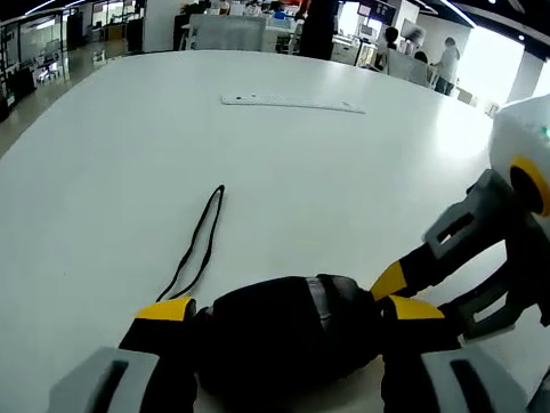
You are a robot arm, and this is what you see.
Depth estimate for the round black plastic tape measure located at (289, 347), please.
Estimated at 0.069 m.

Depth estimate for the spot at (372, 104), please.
Estimated at 0.521 m.

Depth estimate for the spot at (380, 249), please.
Estimated at 0.205 m.

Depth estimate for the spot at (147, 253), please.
Estimated at 0.172 m.

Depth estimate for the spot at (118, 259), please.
Estimated at 0.163 m.

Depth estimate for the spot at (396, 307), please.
Estimated at 0.087 m.

